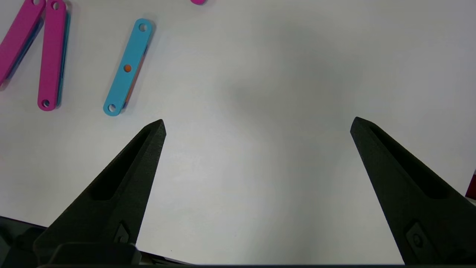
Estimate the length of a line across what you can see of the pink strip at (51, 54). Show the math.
Physical size ≈ 2.3 cm
Edge pixels: (42, 54), (62, 56)
Apparent size = sqrt((62 - 42)^2 + (56 - 54)^2) = 20 px
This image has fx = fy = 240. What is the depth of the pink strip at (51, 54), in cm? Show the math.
Distance = focal length * physical size / apparent size = 240 * 2.3 / 20 = 27.6 cm
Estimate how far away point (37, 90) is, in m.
0.293
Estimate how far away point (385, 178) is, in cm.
9.7
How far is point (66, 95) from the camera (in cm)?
29.5
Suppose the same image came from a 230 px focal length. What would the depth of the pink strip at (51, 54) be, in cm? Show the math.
Distance = focal length * physical size / apparent size = 230 * 2.3 / 20 = 26.4 cm
